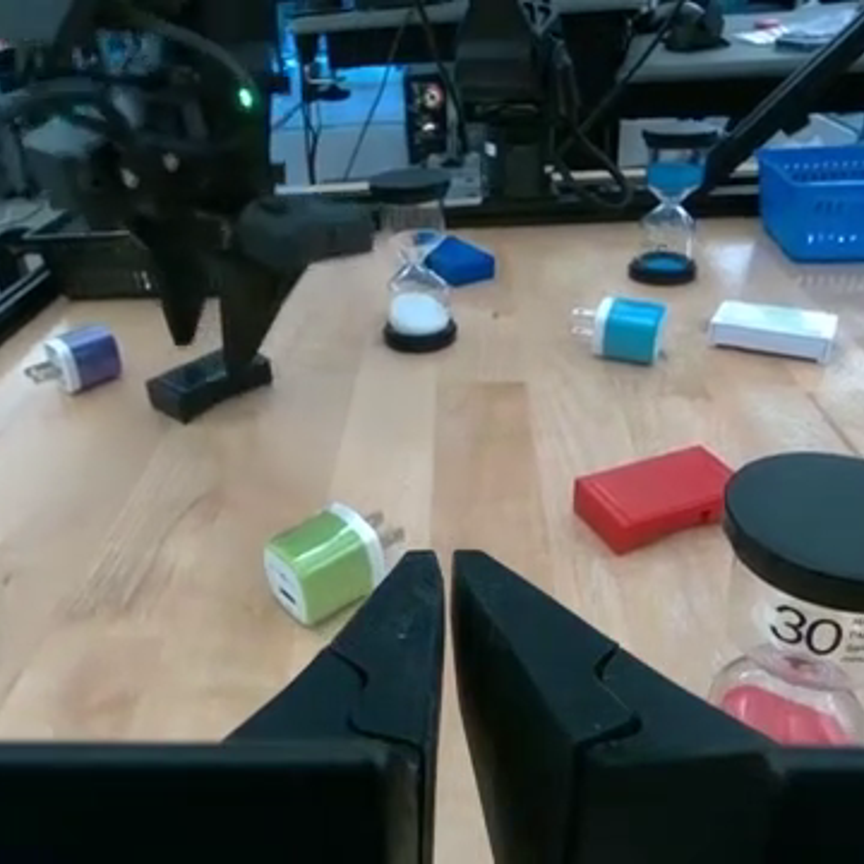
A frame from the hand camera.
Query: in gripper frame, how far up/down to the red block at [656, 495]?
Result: Go 0.069 m down.
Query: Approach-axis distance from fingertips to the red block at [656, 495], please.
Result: 0.184 m or so.
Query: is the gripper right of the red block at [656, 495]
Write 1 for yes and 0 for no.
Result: 0
